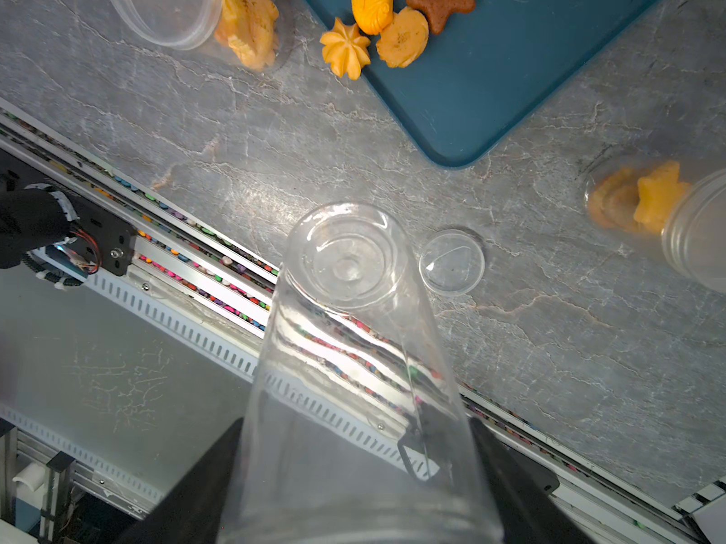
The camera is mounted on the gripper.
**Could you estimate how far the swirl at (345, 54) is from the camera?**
Roughly 0.245 m from the viewpoint.

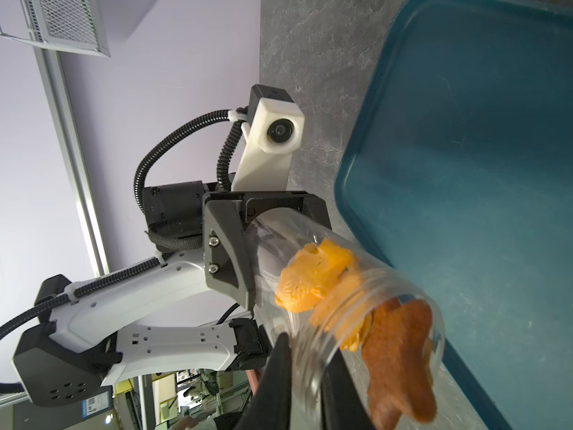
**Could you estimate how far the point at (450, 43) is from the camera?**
Roughly 0.176 m from the viewpoint.

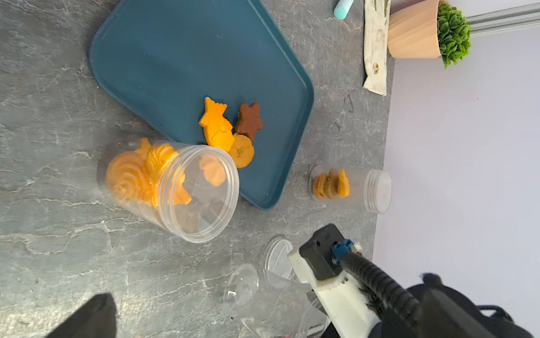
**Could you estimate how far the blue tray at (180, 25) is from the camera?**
Roughly 0.315 m from the viewpoint.

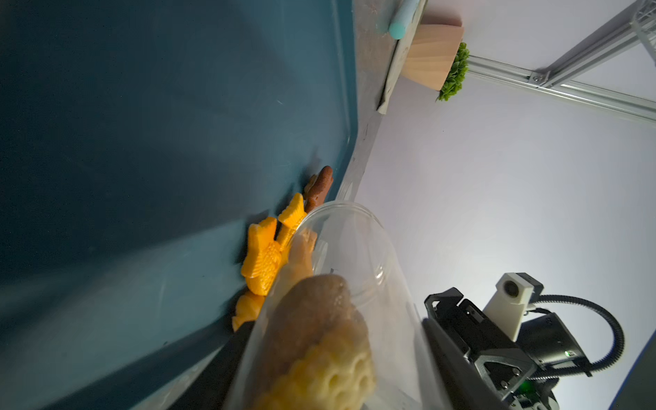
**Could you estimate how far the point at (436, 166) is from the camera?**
Roughly 0.720 m from the viewpoint.

